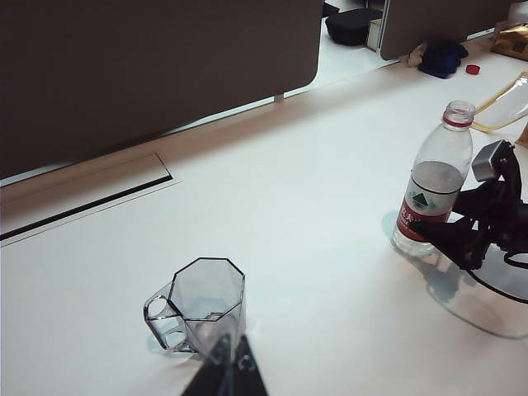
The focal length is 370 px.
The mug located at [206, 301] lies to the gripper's left.
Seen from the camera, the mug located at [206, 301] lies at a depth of 47.1 cm.
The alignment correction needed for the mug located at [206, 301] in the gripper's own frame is 7.4 cm to the left and 26.2 cm down.
